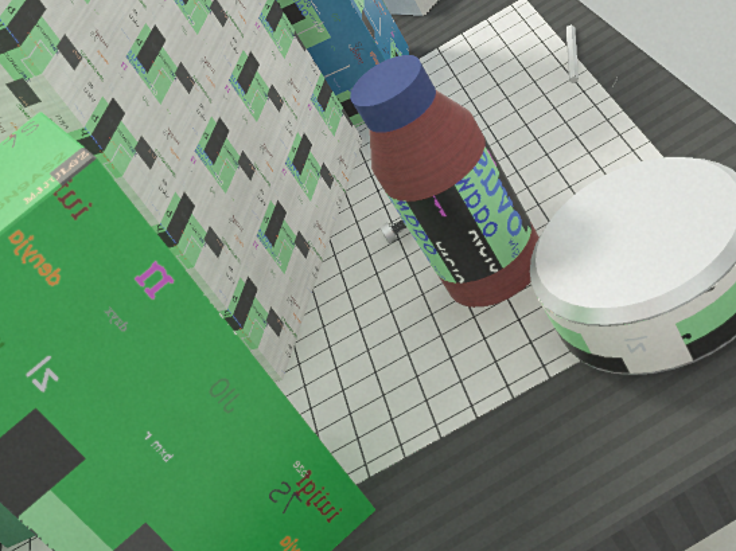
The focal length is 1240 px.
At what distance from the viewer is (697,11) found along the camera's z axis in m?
2.365

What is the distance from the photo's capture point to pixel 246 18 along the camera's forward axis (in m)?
0.580

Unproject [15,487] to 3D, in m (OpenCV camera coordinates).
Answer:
(-0.109, 0.065, 0.384)

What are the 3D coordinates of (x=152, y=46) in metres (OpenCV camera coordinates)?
(-0.088, -0.094, 0.509)

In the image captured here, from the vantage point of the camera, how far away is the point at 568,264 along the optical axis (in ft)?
1.481

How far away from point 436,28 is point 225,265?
9.97 inches

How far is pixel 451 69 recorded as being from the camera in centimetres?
66.9

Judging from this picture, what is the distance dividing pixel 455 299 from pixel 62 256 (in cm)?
20.2

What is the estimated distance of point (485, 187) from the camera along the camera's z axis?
483 mm

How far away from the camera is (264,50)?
588 mm

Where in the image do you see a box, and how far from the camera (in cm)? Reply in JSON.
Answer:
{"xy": [97, 393], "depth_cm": 38.6}

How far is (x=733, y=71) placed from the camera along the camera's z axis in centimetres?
217.4

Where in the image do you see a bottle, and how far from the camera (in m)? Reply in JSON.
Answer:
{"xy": [446, 183], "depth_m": 0.474}

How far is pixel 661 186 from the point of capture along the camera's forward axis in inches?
18.02

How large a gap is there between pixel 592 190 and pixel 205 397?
17.2cm
